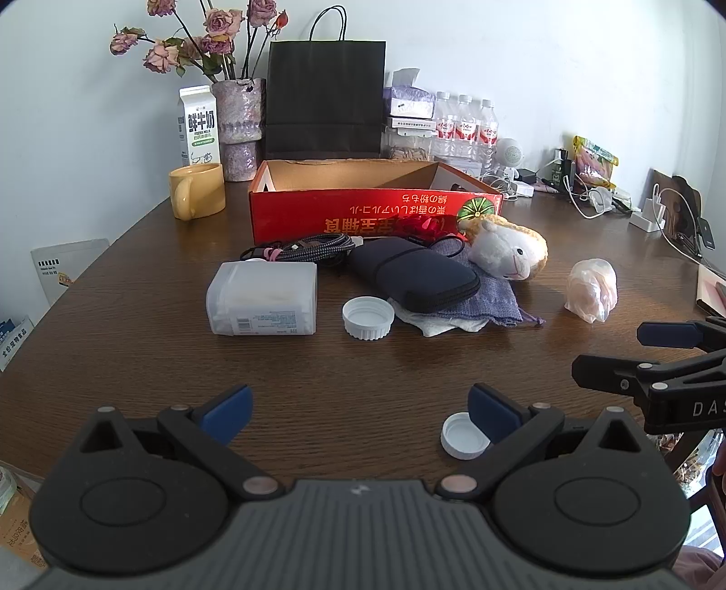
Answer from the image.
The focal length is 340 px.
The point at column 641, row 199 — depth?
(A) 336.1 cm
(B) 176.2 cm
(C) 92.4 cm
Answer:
C
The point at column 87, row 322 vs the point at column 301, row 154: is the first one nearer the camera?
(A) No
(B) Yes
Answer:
B
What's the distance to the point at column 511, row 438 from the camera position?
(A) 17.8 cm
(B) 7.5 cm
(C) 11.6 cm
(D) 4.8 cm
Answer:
B
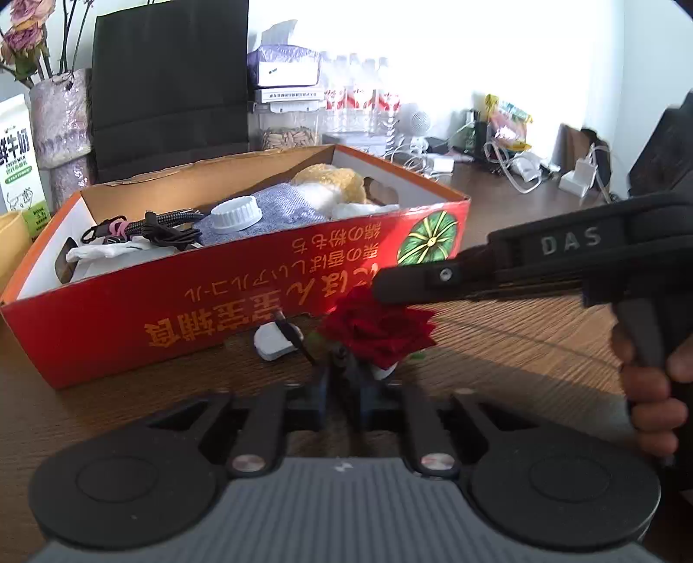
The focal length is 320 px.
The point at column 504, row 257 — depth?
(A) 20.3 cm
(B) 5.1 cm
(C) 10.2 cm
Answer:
C
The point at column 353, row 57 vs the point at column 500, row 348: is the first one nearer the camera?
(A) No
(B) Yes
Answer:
A
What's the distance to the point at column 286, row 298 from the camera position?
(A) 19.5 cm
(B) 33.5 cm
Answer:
A
